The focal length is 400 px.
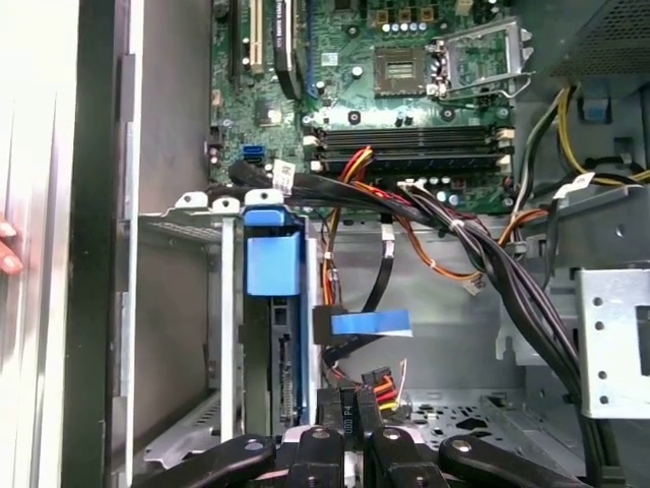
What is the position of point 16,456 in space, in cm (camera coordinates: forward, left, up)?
(34.2, 26.3, -17.9)

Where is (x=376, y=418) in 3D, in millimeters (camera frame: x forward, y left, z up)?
(126, -17, -53)

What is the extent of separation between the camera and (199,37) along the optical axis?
320mm

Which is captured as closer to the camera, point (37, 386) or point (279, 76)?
point (279, 76)

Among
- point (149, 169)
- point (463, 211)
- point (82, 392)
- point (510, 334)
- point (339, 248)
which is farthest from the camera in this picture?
point (339, 248)

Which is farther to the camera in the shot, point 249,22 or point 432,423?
point 249,22

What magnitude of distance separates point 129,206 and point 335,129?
7.63 inches

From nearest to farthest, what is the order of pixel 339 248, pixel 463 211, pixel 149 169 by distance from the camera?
pixel 149 169
pixel 463 211
pixel 339 248

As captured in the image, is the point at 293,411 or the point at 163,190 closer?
the point at 293,411

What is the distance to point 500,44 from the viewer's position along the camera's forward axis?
1.030ft

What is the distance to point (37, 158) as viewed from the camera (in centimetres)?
36.1

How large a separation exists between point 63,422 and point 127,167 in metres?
0.11

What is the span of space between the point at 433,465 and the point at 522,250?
0.22m

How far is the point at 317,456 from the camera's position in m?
0.10

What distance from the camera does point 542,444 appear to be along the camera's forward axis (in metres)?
0.22

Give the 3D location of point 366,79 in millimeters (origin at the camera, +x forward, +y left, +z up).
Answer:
(328, -35, 137)

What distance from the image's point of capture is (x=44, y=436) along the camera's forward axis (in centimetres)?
34.2

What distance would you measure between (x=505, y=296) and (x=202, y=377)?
22.5 cm

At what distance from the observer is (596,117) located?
1.058 feet

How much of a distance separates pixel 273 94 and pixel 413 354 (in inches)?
9.50

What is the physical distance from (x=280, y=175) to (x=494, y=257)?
138mm

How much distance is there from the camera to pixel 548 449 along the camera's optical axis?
0.21 m

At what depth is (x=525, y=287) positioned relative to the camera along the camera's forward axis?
226 mm
